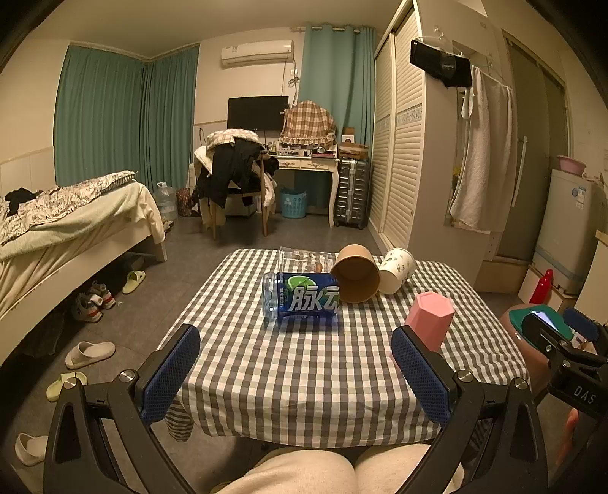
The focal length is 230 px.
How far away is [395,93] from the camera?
1453 mm

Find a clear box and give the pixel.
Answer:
(304,258)

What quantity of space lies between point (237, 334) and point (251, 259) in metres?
0.24

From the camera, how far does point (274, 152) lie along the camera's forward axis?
2.20 m

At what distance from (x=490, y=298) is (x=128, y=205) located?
2.44m

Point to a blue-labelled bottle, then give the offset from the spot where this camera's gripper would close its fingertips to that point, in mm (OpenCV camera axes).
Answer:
(301,300), offset (9, 21, 194)

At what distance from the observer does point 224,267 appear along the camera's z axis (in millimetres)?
496

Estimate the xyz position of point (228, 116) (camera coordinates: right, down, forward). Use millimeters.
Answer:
(-818, -1750, 2370)

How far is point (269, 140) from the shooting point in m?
2.48

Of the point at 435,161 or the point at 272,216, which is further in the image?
the point at 272,216

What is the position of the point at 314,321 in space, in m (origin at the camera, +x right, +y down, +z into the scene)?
(0.030, 0.094, 0.352)

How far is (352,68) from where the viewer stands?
6.479 feet

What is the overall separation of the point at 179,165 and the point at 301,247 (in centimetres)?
228.0

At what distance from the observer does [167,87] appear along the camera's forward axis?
7.585 feet

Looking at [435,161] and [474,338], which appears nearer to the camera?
[474,338]

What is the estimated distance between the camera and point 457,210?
108.4cm

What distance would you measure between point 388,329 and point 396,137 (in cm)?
179.7

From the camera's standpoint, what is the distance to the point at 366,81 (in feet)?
6.59

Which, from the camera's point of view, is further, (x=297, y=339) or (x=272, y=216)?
(x=272, y=216)
